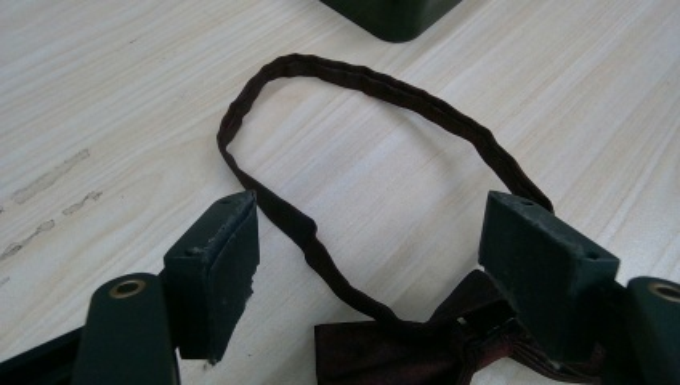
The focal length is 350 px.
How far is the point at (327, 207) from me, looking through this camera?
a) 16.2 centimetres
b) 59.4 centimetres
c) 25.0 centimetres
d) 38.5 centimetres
a
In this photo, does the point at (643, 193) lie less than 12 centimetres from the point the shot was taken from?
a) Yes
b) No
b
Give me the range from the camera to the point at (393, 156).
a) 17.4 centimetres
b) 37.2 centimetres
a
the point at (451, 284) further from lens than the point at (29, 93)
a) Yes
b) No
b
